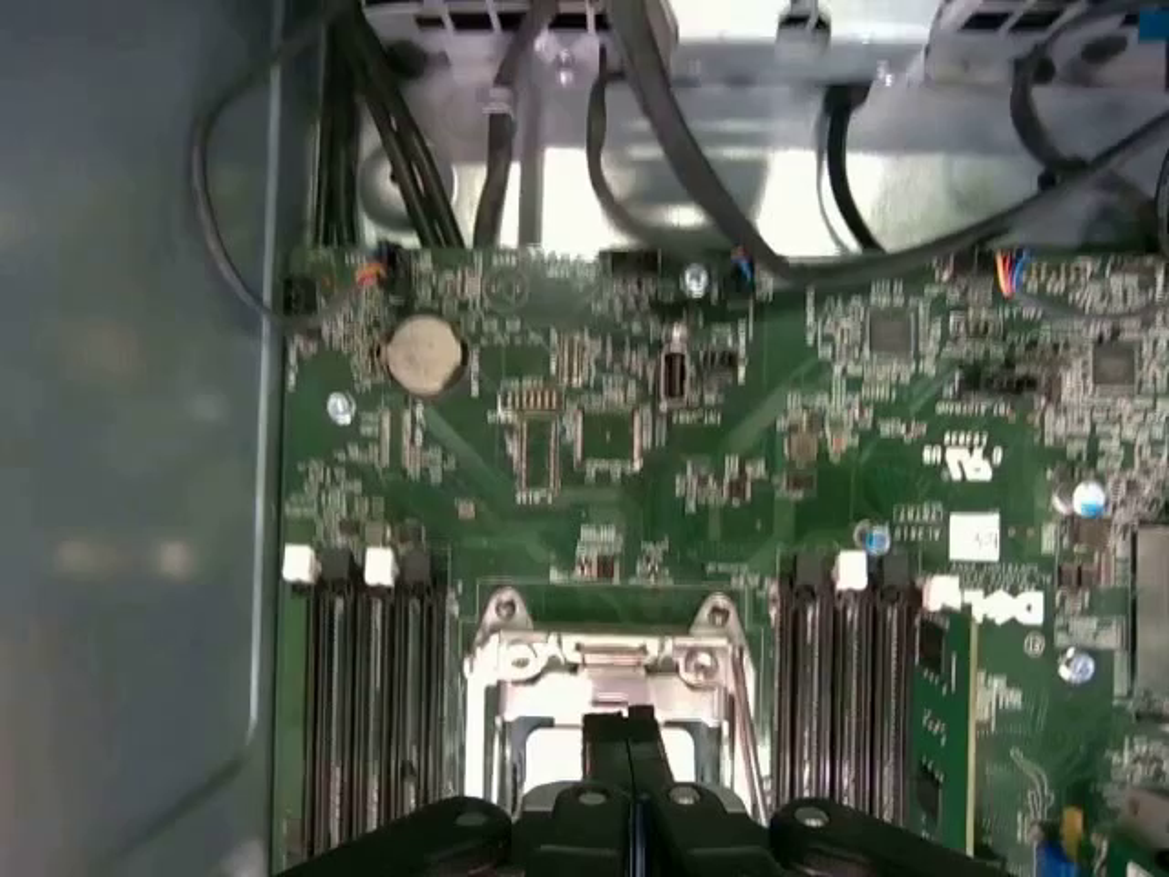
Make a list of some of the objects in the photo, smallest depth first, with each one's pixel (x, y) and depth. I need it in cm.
- silver screw: [810, 815], 10.4 cm
- silver screw: [684, 795], 11.3 cm
- black cable: [647, 77], 12.6 cm
- black memory slot: [813, 594], 17.7 cm
- black cable: [1027, 123], 17.8 cm
- black memory slot: [895, 607], 18.0 cm
- black memory slot: [852, 698], 18.4 cm
- silver screw: [1076, 665], 18.4 cm
- silver screw: [700, 664], 18.5 cm
- black memory slot: [784, 612], 18.6 cm
- green motherboard: [925, 512], 18.9 cm
- silver screw: [695, 278], 19.3 cm
- silver screw: [340, 406], 19.5 cm
- black cable: [841, 103], 20.0 cm
- black cable: [516, 52], 20.0 cm
- black cable: [382, 84], 20.4 cm
- black cable: [676, 242], 20.5 cm
- silver screw: [563, 64], 20.7 cm

